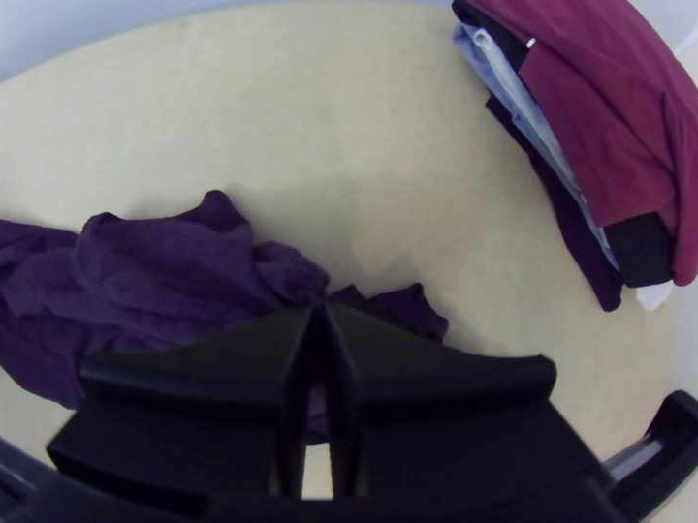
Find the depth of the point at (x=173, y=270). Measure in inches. 7.9 in
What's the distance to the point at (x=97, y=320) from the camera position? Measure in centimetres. 20.1 cm
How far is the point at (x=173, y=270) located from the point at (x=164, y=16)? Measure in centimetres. 35.5 cm
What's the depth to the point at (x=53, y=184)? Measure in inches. 9.6 in
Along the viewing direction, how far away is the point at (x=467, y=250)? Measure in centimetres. 26.0 cm
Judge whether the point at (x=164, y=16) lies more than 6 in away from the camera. yes
